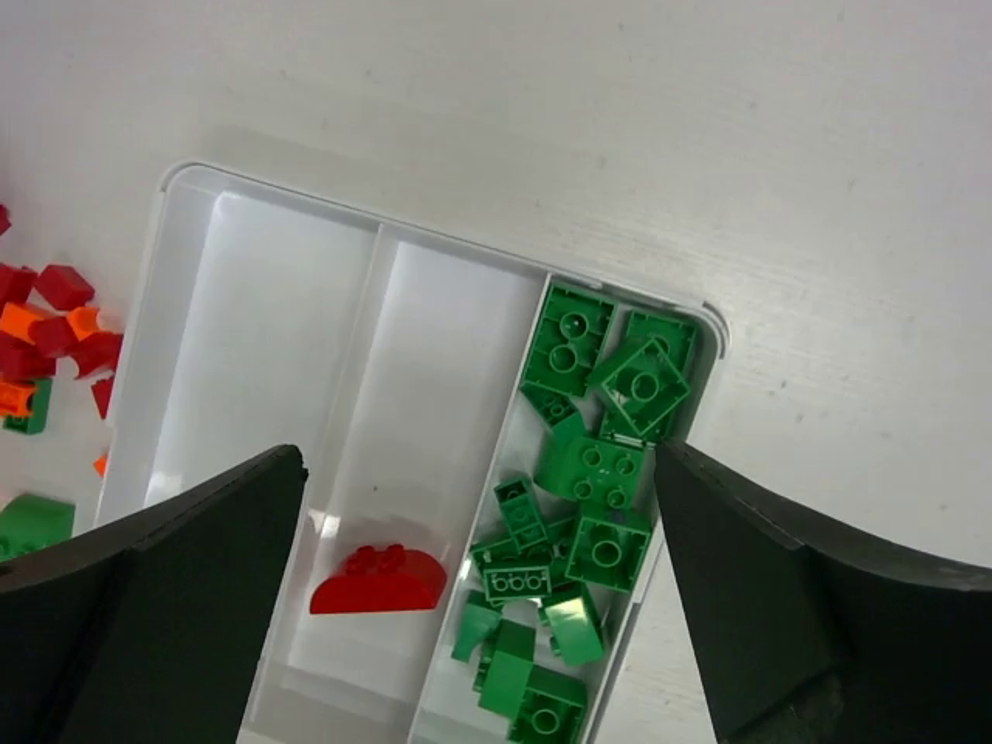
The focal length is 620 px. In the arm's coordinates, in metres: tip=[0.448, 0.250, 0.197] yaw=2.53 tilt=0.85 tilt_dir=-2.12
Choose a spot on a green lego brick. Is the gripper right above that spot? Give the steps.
Green lego brick: at (577, 316)
Spot straight below the gripper: (511, 408)
Error right in the image: about 0.031 m
Error up in the image: about 0.043 m
Image right, in the arm's axes = (cos(yaw), sin(yaw)) = (cos(2.53), sin(2.53)) = (-0.819, 0.574)
Image up, in the arm's axes = (-sin(yaw), cos(yaw)) = (-0.574, -0.819)
Move = error right * image right + error up * image up = 0.031 * (-0.819, 0.574) + 0.043 * (-0.574, -0.819) = (-0.050, -0.017) m
Target = tip + move = (0.448, 0.250) + (-0.050, -0.017) = (0.398, 0.233) m
Length of the move = sqrt((-0.050)^2 + (-0.017)^2) = 0.053 m
Lined up (within 0.02 m)? 0.053 >= 0.02, so no
